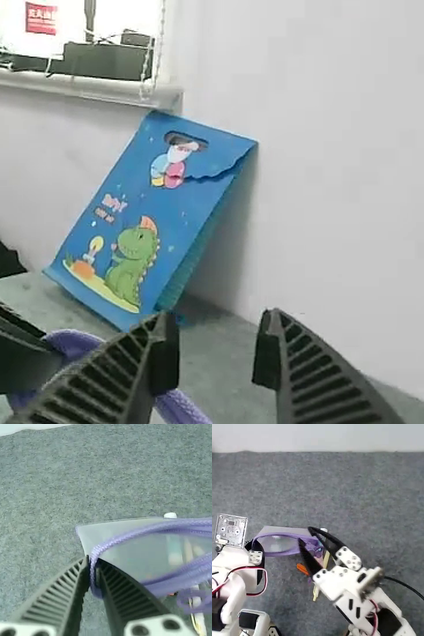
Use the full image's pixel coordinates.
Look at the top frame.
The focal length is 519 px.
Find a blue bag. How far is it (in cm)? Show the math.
Pixel: (155, 222)
Edge pixels: (95, 311), (208, 127)
Size in pixels = sqrt((208 - 95)^2 + (311 - 127)^2) = 216 px
Physical size: about 25.1 cm
Distance = focal length * physical size / size in pixels = 519 * 25.1 / 216 = 60.3 cm
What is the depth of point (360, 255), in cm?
51.6
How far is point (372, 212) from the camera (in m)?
0.504
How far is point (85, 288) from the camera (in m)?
0.610
